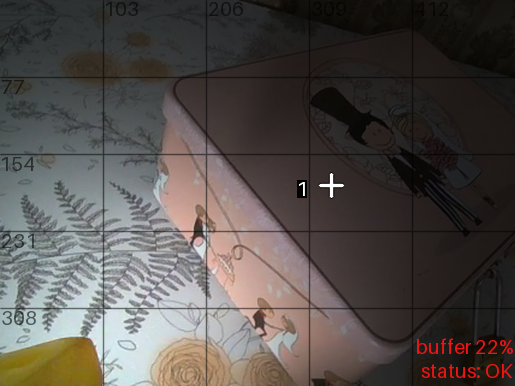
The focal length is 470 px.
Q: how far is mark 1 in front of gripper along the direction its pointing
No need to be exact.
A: The forward distance from the fingertips along the gripper's axis to mark 1 is 15 cm.
